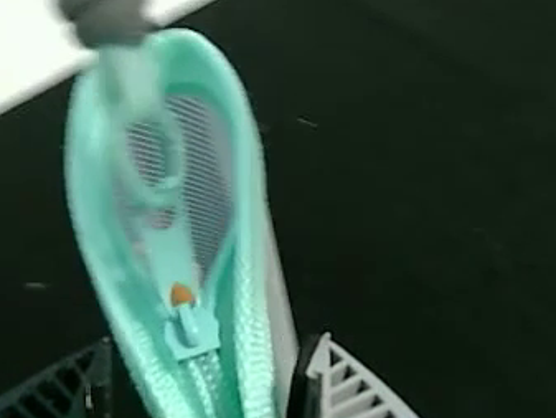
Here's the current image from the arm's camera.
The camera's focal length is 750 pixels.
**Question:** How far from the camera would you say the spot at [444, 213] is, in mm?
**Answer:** It's 394 mm away.

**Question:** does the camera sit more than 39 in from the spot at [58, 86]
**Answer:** No

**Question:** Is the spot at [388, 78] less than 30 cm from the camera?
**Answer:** No

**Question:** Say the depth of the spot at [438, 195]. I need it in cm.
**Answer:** That's 40.2 cm.

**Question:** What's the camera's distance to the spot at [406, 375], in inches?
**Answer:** Maybe 13.4 in.

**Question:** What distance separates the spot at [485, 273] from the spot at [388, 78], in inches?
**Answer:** Around 5.7 in, point to point.

